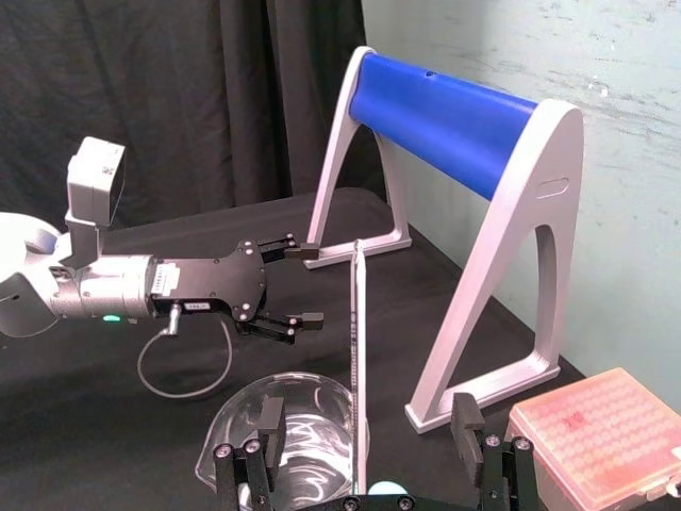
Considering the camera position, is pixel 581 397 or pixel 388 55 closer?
pixel 581 397

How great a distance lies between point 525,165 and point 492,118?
0.05 m

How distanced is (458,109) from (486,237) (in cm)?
10.9

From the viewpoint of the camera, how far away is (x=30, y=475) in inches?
13.71

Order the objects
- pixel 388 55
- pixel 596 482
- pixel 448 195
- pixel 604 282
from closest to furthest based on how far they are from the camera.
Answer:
pixel 596 482
pixel 604 282
pixel 448 195
pixel 388 55

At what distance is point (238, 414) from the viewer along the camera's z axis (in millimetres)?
262

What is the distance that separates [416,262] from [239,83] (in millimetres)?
633

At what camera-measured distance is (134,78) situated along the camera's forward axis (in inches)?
42.00

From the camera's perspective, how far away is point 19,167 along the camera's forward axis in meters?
1.19

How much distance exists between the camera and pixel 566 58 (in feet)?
2.13

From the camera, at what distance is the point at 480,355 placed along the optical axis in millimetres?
452

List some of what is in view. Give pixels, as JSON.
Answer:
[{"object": "rod", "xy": [355, 320]}]

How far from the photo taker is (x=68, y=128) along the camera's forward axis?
3.711ft

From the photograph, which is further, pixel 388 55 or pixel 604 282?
pixel 388 55

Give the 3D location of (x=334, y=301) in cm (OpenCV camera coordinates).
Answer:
(-1.3, 5.0, 53.3)

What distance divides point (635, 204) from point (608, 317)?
0.20 metres

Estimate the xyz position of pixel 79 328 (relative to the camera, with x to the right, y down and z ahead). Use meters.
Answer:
(-0.319, 0.080, 0.499)

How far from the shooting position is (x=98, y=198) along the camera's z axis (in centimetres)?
25.5
